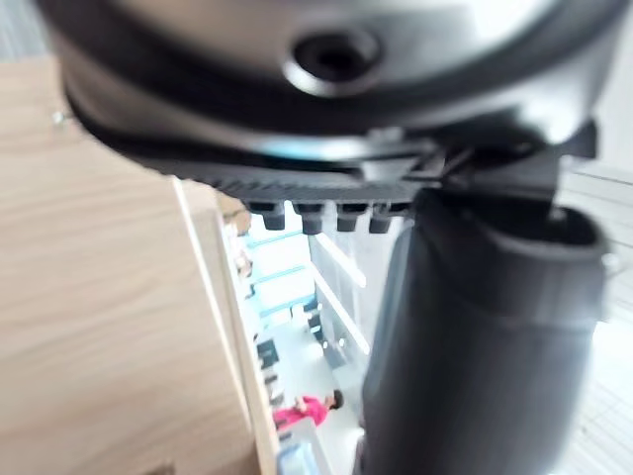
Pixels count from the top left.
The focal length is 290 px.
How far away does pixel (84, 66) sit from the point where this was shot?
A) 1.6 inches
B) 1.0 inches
A)
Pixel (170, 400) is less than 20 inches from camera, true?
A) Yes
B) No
A)
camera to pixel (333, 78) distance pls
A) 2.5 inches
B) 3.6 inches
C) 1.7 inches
C)
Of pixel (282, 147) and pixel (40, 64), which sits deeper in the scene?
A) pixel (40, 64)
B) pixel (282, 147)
A)
